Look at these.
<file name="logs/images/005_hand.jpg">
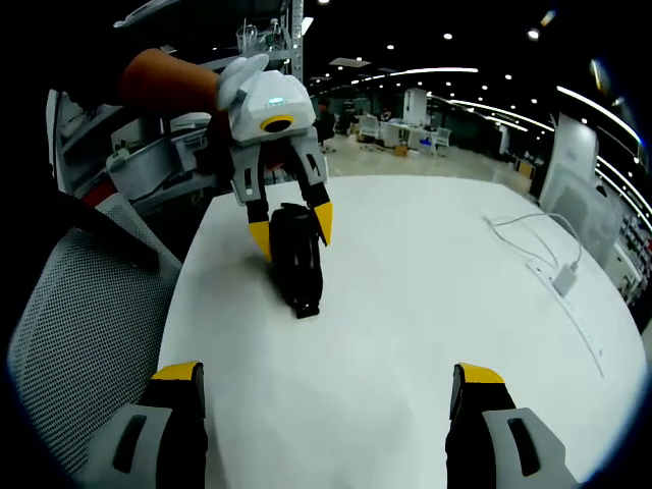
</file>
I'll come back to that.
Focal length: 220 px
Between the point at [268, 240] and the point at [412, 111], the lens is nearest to the point at [268, 240].
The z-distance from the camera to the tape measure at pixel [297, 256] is 19.9 cm.
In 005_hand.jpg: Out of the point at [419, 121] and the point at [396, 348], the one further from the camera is the point at [419, 121].
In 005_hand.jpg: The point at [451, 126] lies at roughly 406.2 cm from the camera.
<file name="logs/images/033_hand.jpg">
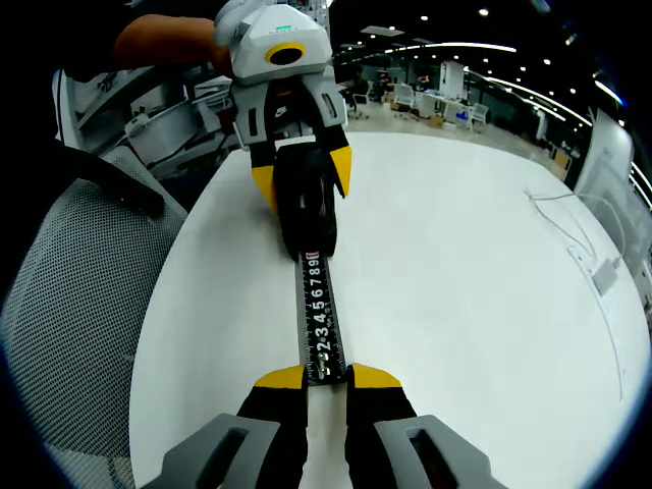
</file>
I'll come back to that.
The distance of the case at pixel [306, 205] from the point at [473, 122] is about 497.4 cm.
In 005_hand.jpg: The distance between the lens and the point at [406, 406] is 14.0 cm.
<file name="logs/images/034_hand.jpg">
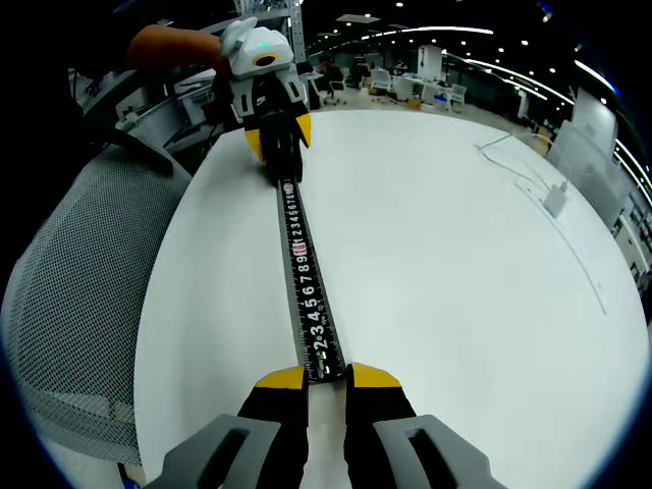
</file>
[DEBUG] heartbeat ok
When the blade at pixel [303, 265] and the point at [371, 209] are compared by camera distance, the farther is the point at [371, 209].
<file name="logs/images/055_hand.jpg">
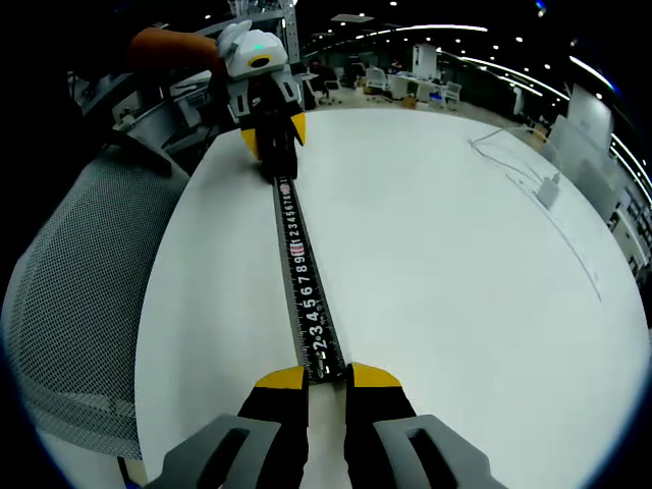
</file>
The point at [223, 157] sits 34.5 cm from the camera.
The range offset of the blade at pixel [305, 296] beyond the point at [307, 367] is 3.4 cm.
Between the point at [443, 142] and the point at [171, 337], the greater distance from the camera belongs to the point at [443, 142].
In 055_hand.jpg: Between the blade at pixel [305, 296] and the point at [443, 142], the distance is 43.3 cm.
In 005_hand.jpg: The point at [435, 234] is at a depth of 34.0 cm.
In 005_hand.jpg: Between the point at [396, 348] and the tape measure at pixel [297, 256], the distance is 12.9 cm.
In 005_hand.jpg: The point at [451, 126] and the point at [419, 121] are 97.3 cm apart.
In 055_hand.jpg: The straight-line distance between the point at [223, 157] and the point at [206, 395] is 39.0 cm.
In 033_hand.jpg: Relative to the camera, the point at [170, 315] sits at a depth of 15.1 cm.
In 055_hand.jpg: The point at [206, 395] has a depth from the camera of 11.1 cm.
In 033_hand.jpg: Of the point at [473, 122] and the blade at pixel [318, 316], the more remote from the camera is the point at [473, 122].
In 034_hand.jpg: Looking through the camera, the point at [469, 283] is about 15.8 cm away.
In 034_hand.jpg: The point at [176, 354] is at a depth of 12.8 cm.
